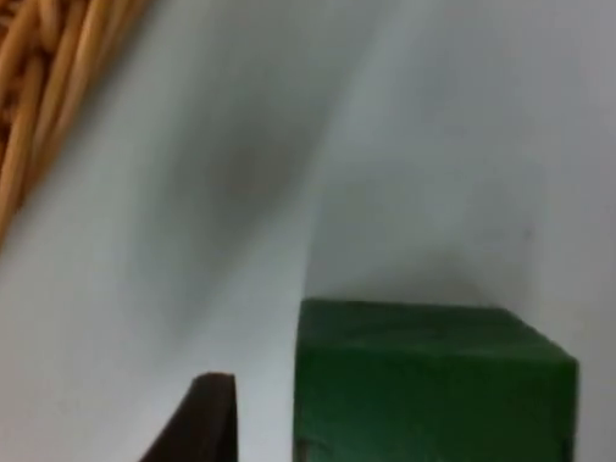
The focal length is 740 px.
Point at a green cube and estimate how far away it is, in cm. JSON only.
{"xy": [433, 400], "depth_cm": 13.0}
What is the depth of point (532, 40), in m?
0.172
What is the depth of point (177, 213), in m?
0.180
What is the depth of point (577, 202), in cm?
17.3
